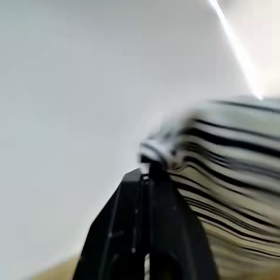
Between point x=202, y=31 and point x=118, y=189, which is at greater depth?
Answer: The more distant is point x=202, y=31.
Give the depth of point x=190, y=11 relative to the camera. Answer in millimeters. Roughly is fine.
Answer: Roughly 881 millimeters from the viewpoint.
Tell me the distance from the viewpoint to point x=213, y=69. Answer in millimeters. Roughly is fine.
Answer: The depth is 863 millimeters.
What's the depth of point x=91, y=237 in this frame? Answer in millimeters. Roughly is fine.
Answer: Around 57 millimeters.
Estimate the real-world distance between point x=213, y=69 and point x=118, y=189. Answer in millimeters. Roughly is fine.
Answer: roughly 942 millimeters
distance camera point x=212, y=48
Answer in millimeters. Roughly is fine.
Answer: Estimated at 885 millimeters.
